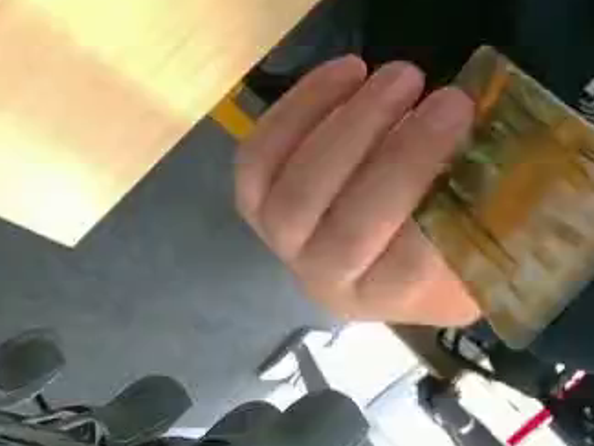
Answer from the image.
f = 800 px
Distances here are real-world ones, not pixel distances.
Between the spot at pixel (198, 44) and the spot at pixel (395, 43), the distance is 35cm.
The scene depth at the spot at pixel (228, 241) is 248cm.
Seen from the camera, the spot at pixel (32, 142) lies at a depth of 48cm.
